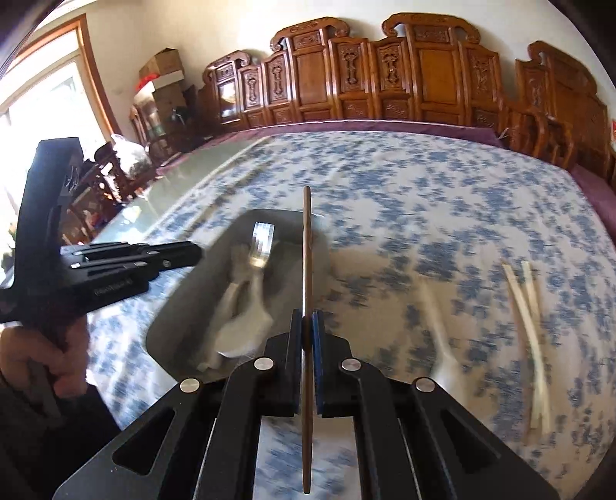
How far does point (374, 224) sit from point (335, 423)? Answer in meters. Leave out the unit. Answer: 0.241
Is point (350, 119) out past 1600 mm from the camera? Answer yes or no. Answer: no
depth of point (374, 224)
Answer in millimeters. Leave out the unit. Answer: 304
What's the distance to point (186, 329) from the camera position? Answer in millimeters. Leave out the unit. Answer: 233
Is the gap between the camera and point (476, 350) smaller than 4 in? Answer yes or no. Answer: no
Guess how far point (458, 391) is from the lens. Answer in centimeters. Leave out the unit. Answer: 14.2
